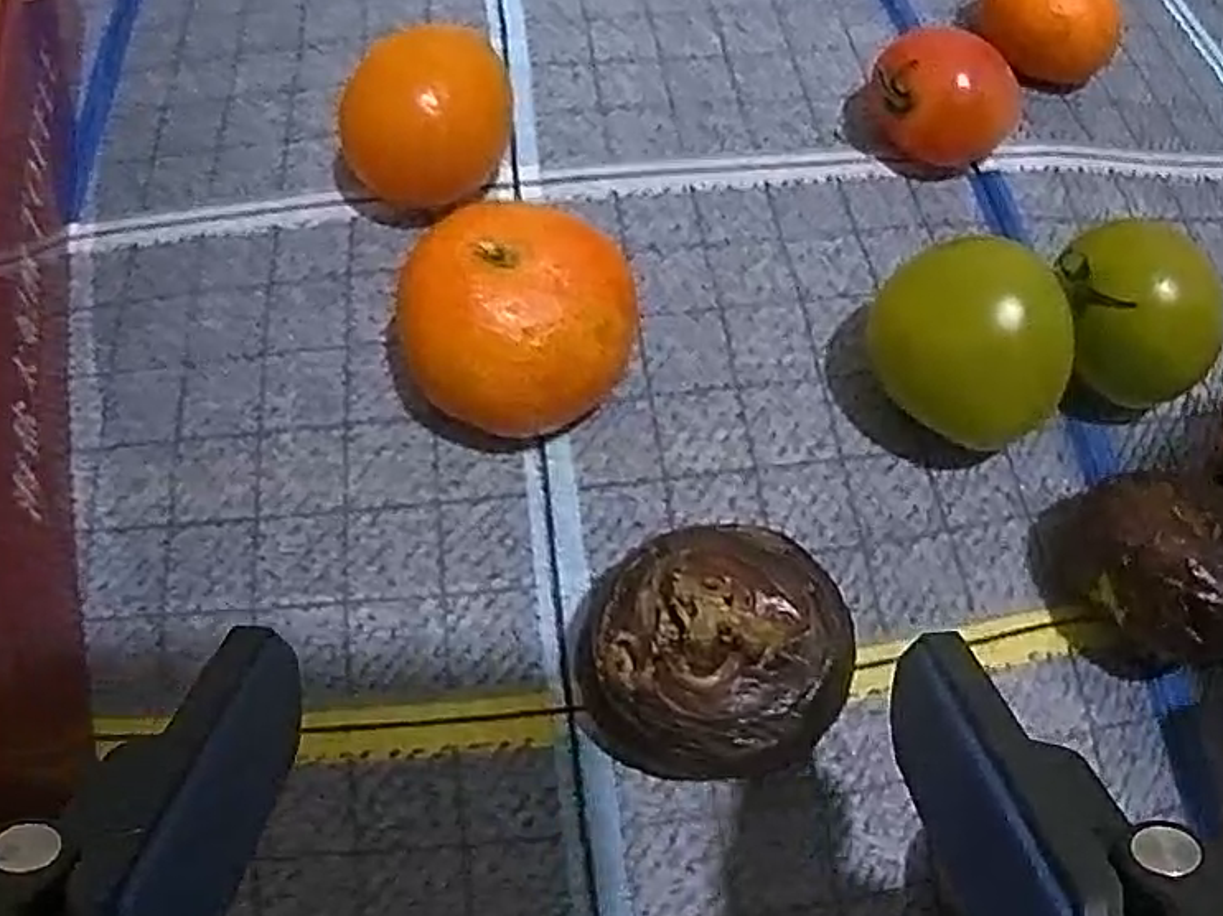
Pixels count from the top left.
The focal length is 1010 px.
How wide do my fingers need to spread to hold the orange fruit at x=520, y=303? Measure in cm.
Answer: 3.9 cm
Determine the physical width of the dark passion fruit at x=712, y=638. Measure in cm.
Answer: 3.9 cm
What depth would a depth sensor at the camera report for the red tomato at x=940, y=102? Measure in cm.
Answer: 19.8 cm
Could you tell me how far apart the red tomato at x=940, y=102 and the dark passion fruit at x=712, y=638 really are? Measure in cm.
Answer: 12.6 cm
